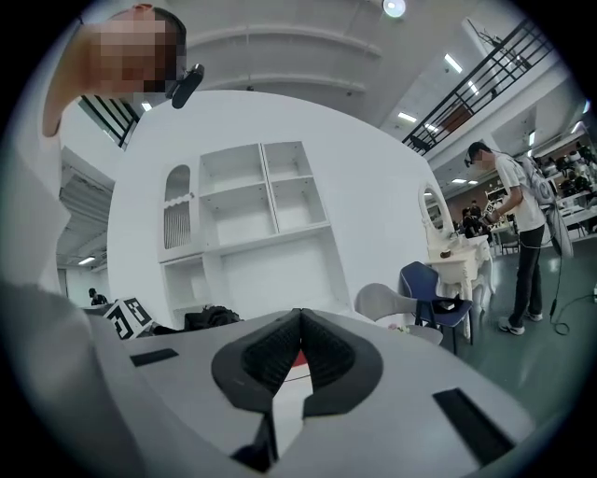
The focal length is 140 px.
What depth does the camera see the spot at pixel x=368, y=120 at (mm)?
3923
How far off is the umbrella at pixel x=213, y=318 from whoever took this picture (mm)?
162
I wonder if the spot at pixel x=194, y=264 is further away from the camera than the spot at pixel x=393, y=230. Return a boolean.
False
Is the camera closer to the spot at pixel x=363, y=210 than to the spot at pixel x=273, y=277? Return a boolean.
False
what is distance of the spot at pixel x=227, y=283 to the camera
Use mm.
851
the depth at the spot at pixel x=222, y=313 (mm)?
171
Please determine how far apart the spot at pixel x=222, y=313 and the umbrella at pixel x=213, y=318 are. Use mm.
15
